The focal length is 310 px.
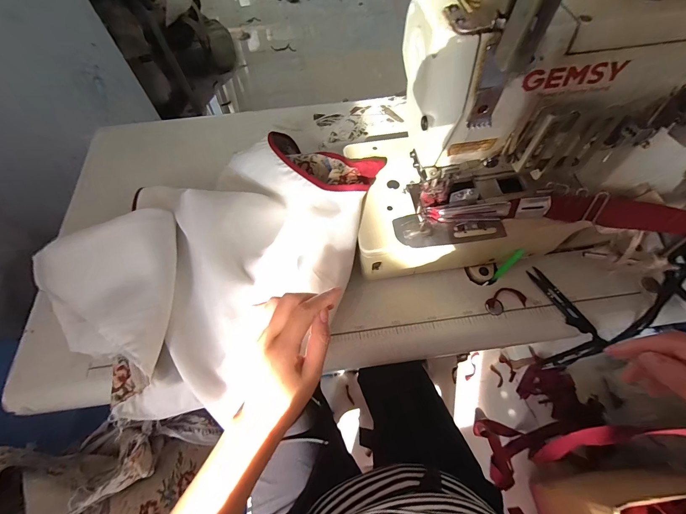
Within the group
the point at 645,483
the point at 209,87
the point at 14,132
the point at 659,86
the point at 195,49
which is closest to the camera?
the point at 659,86

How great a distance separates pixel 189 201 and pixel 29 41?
90.8 cm

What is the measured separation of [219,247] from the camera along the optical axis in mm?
401

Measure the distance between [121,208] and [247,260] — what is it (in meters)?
0.317

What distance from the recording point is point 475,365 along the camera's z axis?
1078 millimetres

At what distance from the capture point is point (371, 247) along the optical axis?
377mm

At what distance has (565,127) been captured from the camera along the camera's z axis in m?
0.232

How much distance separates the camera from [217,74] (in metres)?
1.924

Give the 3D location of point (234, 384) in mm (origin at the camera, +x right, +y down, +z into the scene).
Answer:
(-136, 159, 385)

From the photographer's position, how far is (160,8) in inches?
49.49

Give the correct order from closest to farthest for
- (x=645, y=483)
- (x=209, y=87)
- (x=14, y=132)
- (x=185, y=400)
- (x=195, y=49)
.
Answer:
1. (x=185, y=400)
2. (x=645, y=483)
3. (x=14, y=132)
4. (x=195, y=49)
5. (x=209, y=87)

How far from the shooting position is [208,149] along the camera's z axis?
609 millimetres

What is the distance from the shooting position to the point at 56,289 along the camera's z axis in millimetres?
397

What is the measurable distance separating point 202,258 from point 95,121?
1017 millimetres

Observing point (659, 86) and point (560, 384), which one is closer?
point (659, 86)

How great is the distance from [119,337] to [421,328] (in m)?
0.379

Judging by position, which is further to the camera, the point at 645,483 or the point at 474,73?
the point at 645,483

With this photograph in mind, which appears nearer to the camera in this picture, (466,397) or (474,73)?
(474,73)

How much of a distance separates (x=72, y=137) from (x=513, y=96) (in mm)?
1326

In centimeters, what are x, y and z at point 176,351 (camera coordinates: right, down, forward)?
(-21.0, 11.9, 38.7)

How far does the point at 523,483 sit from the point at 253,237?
106.6 cm

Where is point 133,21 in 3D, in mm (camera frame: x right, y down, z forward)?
(-853, -962, 1253)

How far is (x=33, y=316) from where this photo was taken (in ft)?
1.437
